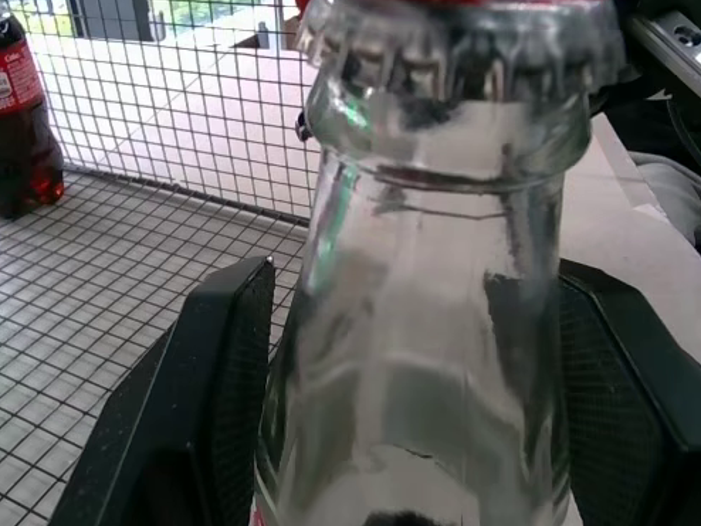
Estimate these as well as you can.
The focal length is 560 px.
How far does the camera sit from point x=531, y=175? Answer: Around 2.7 in.
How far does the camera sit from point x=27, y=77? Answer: Around 12.3 in.
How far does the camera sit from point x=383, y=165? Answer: Around 2.8 in.
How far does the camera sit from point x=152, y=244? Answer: Around 13.0 in.
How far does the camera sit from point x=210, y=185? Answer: Around 15.0 in.
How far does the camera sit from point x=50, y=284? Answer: Around 11.6 in.
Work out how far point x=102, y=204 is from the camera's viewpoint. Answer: Around 14.3 in.
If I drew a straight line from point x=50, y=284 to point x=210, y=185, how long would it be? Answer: Around 4.9 in.
